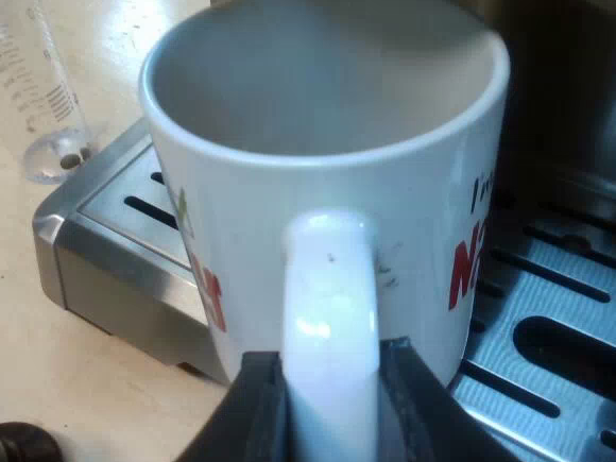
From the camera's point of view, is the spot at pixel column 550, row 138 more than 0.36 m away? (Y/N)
N
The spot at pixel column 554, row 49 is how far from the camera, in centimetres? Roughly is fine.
22
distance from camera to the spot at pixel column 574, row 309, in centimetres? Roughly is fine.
21
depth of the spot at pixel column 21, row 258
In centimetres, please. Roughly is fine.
32
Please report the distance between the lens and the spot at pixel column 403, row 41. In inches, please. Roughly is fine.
7
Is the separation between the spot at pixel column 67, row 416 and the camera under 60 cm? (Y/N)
Y
